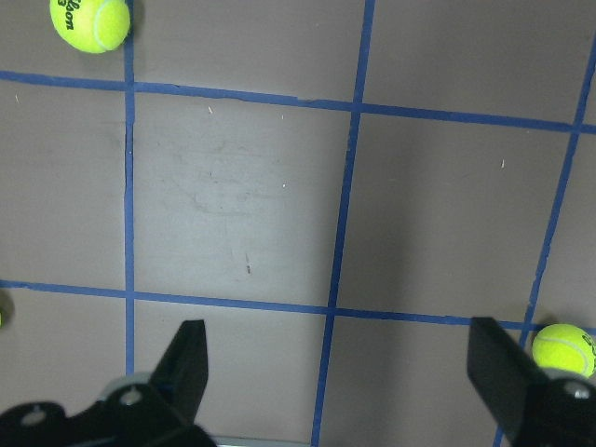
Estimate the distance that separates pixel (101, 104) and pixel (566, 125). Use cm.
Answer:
50 cm.
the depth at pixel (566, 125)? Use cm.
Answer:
47 cm.
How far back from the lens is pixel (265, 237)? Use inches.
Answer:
20 in.
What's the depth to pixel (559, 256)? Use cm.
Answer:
51 cm.
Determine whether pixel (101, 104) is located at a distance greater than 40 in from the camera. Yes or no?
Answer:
No.
